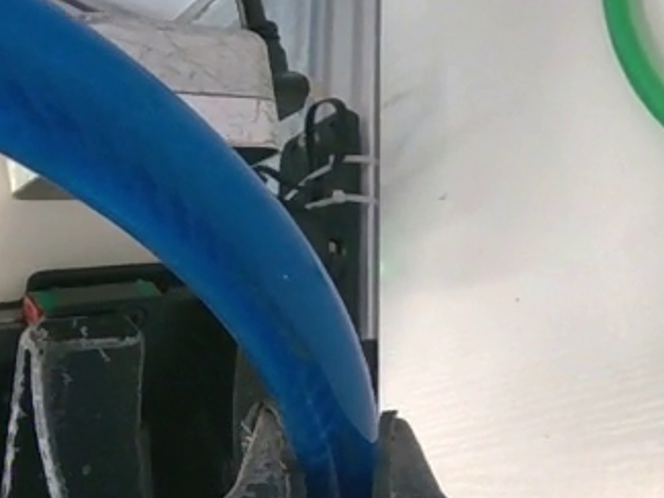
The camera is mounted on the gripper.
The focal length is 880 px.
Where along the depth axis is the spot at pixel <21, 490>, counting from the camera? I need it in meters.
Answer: 0.183 metres
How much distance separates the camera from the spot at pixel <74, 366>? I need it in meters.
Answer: 0.172 metres
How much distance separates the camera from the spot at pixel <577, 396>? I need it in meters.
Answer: 0.383 metres
